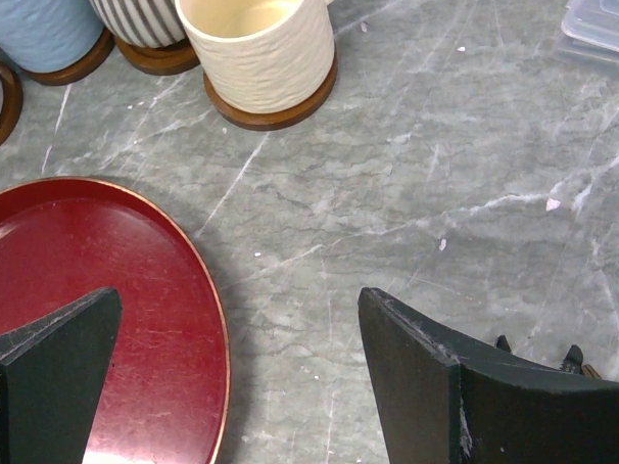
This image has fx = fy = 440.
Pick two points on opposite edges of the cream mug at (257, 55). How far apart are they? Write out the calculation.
Real size ~ 9.8 cm
Opposite edges: (197, 55), (333, 55)
Size in pixels = 333 - 197 = 136 px
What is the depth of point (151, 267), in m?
0.342
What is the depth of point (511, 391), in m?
0.062
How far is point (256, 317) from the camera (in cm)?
31.8
